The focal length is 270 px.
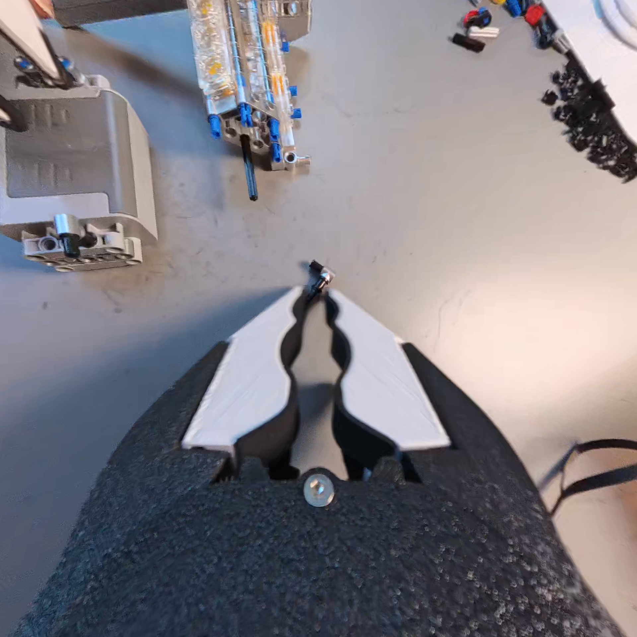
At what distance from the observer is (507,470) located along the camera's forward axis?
0.059 metres

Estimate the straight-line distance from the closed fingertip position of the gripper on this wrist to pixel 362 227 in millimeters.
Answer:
53

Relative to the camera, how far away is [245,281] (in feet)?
0.505

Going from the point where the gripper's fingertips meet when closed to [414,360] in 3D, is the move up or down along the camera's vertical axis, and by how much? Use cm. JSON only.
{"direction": "down", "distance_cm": 2.8}

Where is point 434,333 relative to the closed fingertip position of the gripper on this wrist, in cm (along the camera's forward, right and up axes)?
(1.2, 7.1, -2.4)

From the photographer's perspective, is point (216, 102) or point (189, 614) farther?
point (216, 102)

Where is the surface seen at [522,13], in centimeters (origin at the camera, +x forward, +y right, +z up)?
(20.7, 15.8, 23.6)

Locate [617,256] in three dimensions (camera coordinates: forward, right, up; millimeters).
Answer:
(189, 212, 44)

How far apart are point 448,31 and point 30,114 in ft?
0.875

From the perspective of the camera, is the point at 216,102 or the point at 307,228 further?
the point at 307,228

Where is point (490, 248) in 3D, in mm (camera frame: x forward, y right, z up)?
(177, 114, 46)

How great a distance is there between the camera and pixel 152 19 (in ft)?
0.551

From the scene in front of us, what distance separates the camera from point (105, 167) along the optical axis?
0.396 ft

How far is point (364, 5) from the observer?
190 millimetres

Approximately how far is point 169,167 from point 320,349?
5.46 inches

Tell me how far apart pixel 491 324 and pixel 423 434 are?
136mm

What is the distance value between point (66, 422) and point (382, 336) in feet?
0.520

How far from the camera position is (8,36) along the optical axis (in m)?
0.087

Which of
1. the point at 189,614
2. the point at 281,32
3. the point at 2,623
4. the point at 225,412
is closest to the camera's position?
the point at 189,614

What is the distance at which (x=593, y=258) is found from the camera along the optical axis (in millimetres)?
186

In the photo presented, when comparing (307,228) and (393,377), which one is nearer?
(393,377)

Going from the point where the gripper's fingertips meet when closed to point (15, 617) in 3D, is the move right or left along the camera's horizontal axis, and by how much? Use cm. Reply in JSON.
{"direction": "left", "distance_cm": 13.5}

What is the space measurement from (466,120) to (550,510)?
0.257m

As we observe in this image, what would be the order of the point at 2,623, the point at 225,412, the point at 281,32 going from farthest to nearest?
the point at 281,32 → the point at 2,623 → the point at 225,412

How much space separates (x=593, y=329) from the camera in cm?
17.8

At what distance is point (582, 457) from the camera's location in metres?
0.165

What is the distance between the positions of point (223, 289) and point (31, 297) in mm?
96
